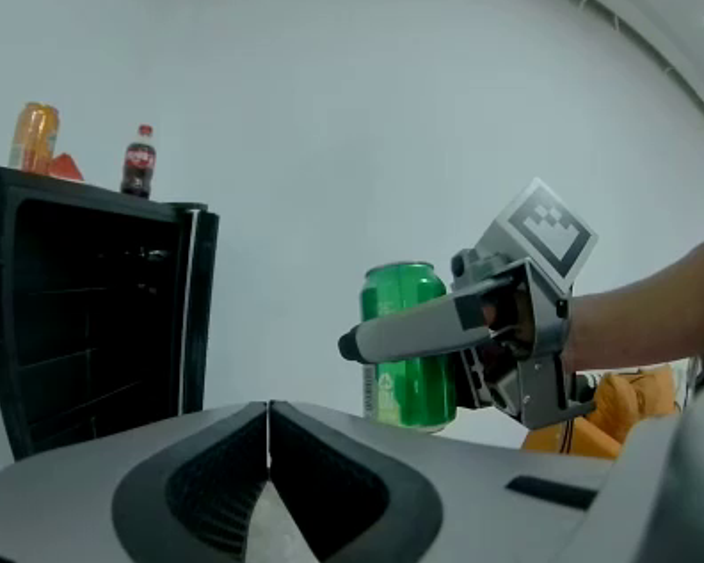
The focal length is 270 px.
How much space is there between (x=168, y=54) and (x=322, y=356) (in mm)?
1274

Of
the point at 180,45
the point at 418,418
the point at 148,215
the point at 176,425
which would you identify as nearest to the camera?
the point at 176,425

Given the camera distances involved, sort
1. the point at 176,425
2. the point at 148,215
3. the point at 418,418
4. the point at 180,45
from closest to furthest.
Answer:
1. the point at 176,425
2. the point at 418,418
3. the point at 148,215
4. the point at 180,45

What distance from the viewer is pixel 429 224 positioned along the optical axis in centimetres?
83.4

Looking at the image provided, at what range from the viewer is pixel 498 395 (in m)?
0.191

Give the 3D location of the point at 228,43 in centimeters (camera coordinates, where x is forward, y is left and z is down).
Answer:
(70.7, 39.5, -89.3)

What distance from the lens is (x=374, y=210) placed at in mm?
816

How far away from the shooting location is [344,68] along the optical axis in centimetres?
76.5

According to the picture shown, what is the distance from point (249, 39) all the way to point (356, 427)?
117.4 centimetres

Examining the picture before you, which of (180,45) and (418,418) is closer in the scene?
(418,418)

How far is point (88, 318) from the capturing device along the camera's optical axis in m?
0.469

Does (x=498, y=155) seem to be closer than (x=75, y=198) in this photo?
No

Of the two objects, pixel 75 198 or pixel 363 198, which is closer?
pixel 75 198

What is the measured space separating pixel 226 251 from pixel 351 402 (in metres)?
0.644

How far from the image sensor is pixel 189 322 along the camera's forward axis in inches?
19.27

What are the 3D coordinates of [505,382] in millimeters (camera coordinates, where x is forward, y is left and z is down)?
(184, -111, 70)

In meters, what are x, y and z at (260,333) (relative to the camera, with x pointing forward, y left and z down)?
(0.827, 0.289, 0.172)

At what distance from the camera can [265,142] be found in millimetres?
766

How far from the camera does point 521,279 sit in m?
0.177

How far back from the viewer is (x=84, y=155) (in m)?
0.445

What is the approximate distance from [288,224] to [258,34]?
0.744 m

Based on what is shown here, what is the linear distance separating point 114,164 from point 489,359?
39.35 inches
